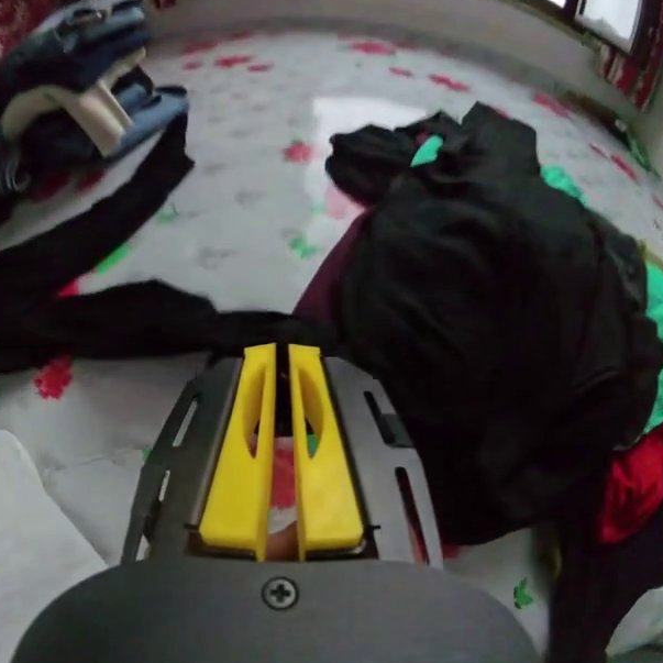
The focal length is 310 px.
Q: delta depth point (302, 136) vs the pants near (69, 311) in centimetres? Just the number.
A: 28.7
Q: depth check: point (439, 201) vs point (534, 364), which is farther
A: point (439, 201)
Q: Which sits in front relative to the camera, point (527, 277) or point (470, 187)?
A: point (527, 277)
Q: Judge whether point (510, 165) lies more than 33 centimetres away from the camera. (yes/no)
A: yes
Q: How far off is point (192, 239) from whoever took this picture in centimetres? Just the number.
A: 48.0
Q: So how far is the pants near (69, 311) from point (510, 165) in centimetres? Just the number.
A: 82.2
